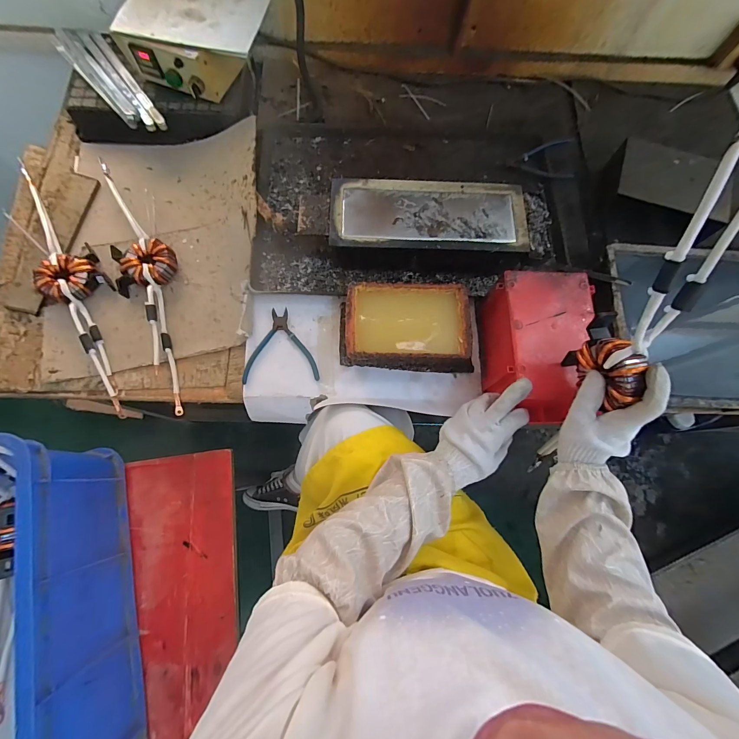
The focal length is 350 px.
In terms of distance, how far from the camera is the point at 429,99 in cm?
80.5

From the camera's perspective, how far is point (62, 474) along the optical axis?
518 mm

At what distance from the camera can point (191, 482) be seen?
614 mm

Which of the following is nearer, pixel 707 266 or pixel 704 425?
pixel 707 266

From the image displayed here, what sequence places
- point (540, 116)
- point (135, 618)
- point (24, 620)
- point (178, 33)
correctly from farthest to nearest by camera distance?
point (540, 116) > point (178, 33) > point (135, 618) > point (24, 620)

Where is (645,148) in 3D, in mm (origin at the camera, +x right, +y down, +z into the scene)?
(544, -435, 681)

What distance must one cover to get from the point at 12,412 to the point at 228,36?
4.983ft

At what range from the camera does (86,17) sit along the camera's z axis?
761 millimetres

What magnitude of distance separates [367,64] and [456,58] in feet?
0.690

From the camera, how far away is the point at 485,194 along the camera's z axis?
0.620 metres

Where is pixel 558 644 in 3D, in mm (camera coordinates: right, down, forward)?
(133, 193, 243)

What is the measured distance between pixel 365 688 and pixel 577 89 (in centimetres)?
119.8

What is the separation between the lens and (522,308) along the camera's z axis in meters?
0.521

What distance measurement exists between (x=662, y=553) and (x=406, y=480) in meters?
1.501

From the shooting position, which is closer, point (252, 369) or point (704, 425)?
point (252, 369)

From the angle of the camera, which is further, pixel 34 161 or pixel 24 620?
pixel 34 161

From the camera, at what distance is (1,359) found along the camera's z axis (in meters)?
0.607

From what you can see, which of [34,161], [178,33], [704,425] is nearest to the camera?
[178,33]

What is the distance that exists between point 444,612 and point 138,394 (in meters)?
0.596

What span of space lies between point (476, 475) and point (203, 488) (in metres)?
0.465

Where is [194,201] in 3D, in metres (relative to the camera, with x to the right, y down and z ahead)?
(-0.360, -0.344, 0.709)

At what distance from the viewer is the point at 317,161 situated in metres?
0.733

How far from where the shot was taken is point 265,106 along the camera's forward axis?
0.780 m
